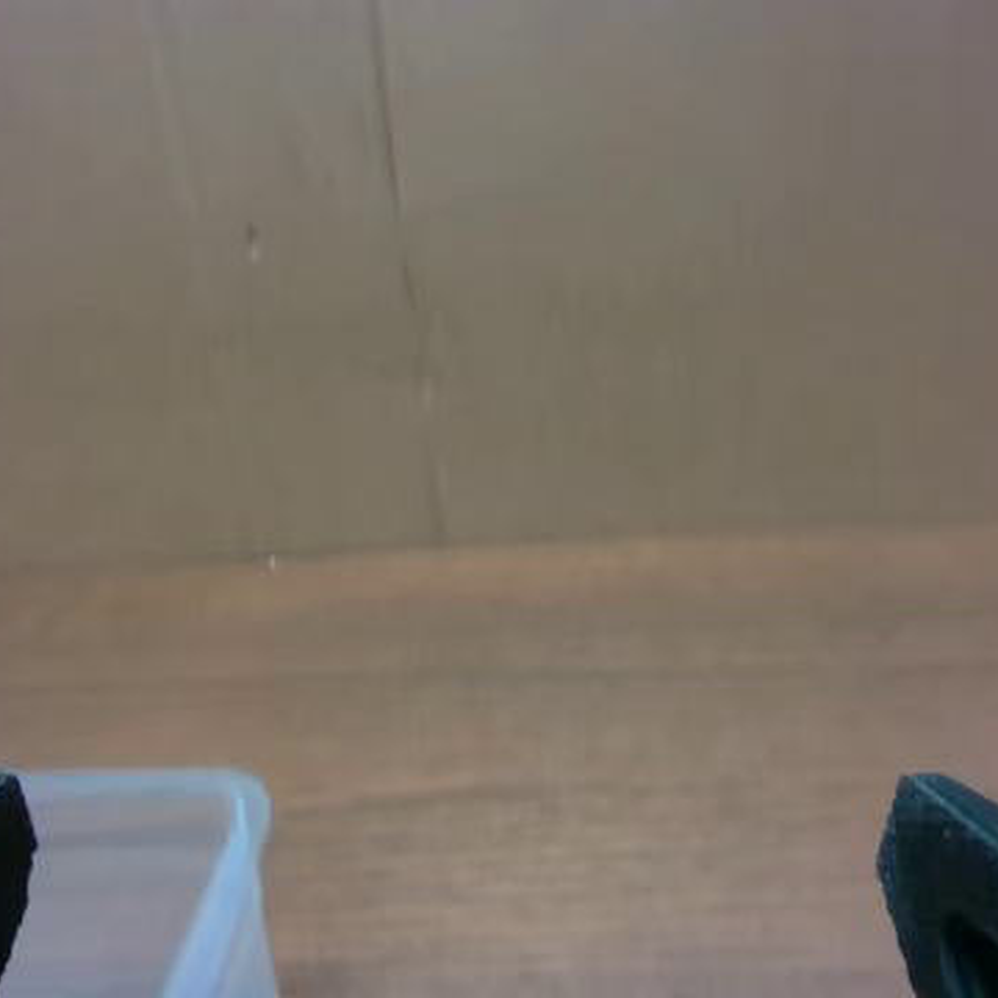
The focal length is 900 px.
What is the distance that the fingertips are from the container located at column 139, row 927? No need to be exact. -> about 0.29 metres
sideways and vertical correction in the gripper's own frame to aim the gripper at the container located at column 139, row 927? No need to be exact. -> 0.11 metres to the left, 0.21 metres down
